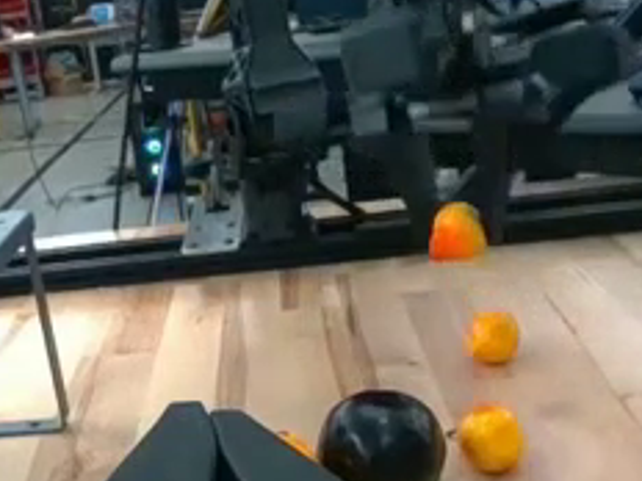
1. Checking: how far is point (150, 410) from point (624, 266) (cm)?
34.5 centimeters
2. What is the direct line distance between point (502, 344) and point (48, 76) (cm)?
413.9 centimeters
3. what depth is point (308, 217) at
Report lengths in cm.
78.5 centimeters
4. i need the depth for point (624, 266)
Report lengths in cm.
67.0 centimeters
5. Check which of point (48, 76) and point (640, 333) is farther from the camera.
point (48, 76)
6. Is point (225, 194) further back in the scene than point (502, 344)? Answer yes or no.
yes
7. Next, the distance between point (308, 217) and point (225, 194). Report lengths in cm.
7.9 centimeters
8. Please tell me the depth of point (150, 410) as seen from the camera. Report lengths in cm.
53.0 centimeters
